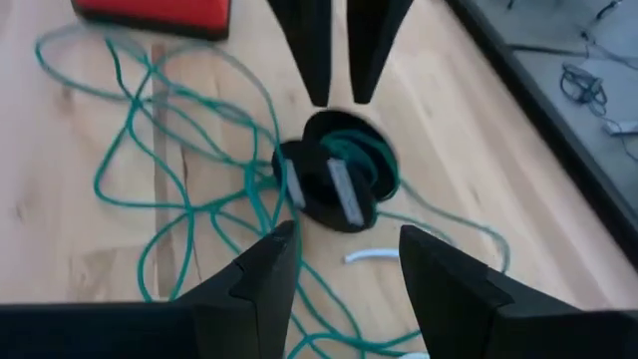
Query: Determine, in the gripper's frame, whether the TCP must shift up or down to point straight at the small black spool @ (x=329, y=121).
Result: up
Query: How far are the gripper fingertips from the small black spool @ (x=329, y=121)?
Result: 0.093 m
